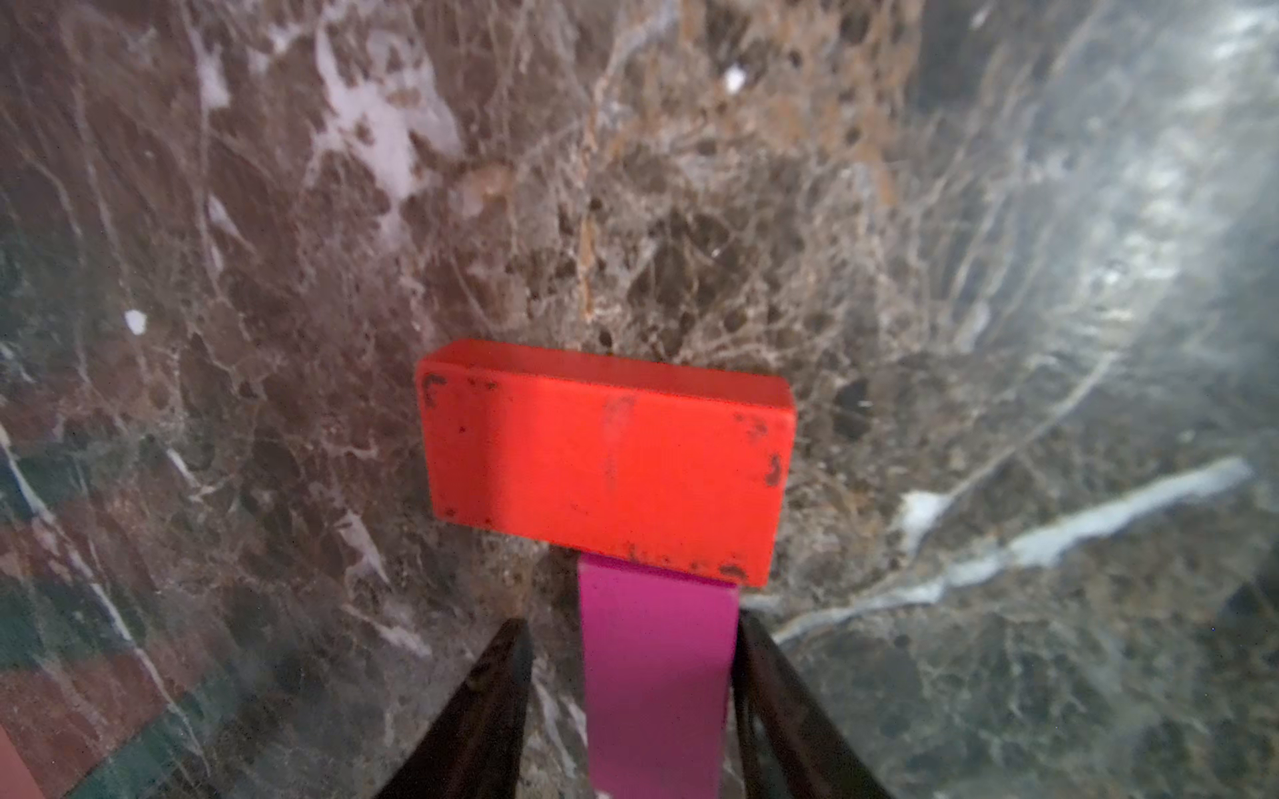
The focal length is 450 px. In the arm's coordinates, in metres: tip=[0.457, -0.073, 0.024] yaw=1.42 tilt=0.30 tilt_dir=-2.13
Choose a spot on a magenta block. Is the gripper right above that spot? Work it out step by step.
Magenta block: at (659, 678)
Spot straight below the gripper: (628, 640)
Gap right in the picture ≈ 0.008 m
Gap up in the picture ≈ 0.003 m
Picture right, in the arm's axes = (cos(yaw), sin(yaw)) = (cos(1.42), sin(1.42)) = (0.150, 0.989)
Picture up, in the arm's axes = (-sin(yaw), cos(yaw)) = (-0.989, 0.150)
Move = gap right * picture right + gap up * picture up = 0.008 * (0.150, 0.989) + 0.003 * (-0.989, 0.150) = (-0.002, 0.008) m
New position = tip + move = (0.457, -0.073) + (-0.002, 0.008) = (0.455, -0.065) m
Distance to move = sqrt((-0.002)^2 + 0.008^2) = 0.008 m
Lined up (within 0.02 m)? 0.008 < 0.02, so yes
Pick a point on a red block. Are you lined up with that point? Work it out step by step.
Red block: at (603, 464)
Spot straight below the gripper: (628, 640)
Gap right in the picture ≈ -0.003 m
Gap up in the picture ≈ 0.044 m
Picture right, in the arm's axes = (cos(yaw), sin(yaw)) = (cos(1.42), sin(1.42)) = (0.150, 0.989)
Picture up, in the arm's axes = (-sin(yaw), cos(yaw)) = (-0.989, 0.150)
Move = gap right * picture right + gap up * picture up = -0.003 * (0.150, 0.989) + 0.044 * (-0.989, 0.150) = (-0.044, 0.004) m
New position = tip + move = (0.457, -0.073) + (-0.044, 0.004) = (0.413, -0.069) m
Distance to move = sqrt((-0.044)^2 + 0.004^2) = 0.044 m
Lined up (within 0.02 m)? 0.044 >= 0.02, so no
